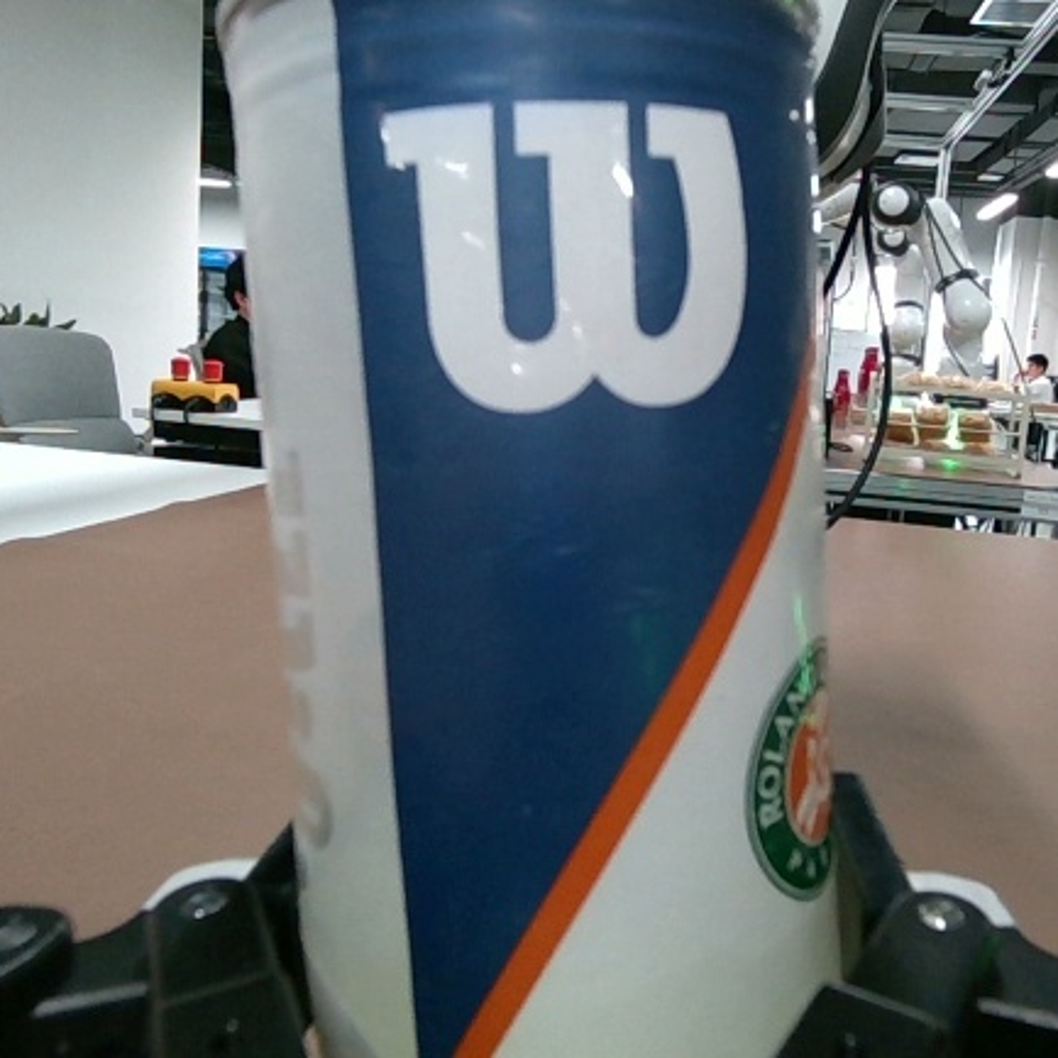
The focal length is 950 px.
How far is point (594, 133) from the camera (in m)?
0.087
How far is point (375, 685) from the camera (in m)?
0.094
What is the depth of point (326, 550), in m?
0.095
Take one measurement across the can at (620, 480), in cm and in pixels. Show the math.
Actual size ≈ 6.0 cm
Edges: (269, 497), (823, 471)
Size in pixels = √((823 - 269)² + (497 - 471)²) = 555 px
